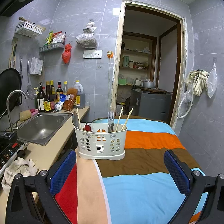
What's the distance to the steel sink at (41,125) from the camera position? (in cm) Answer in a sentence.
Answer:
The range from the camera to the steel sink at (41,125) is 74.5 centimetres.
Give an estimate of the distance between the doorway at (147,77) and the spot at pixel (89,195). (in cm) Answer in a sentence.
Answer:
The actual distance between the doorway at (147,77) and the spot at pixel (89,195) is close to 235.9 centimetres.
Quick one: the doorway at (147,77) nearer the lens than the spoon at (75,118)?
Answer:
No.
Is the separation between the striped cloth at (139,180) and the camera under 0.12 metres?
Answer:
No.
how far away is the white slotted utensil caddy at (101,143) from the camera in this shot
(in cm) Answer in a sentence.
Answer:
The camera sees the white slotted utensil caddy at (101,143) at a depth of 34.6 centimetres.
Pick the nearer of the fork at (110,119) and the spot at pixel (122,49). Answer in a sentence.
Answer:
Depth-wise, of the fork at (110,119) and the spot at pixel (122,49), the nearer is the fork at (110,119).
